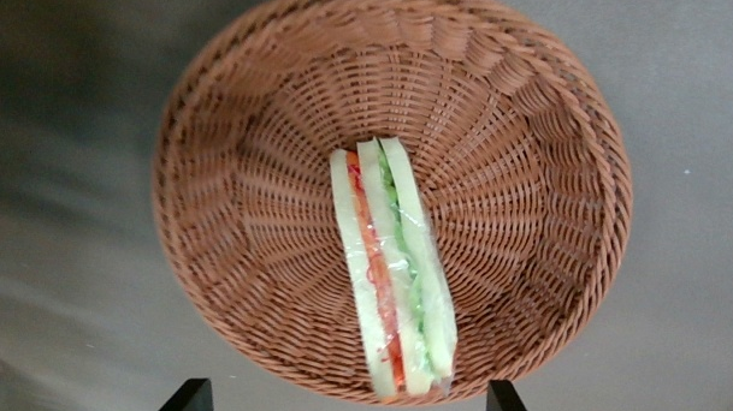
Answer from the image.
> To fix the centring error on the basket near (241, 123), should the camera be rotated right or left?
left
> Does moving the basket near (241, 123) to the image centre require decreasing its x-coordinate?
no
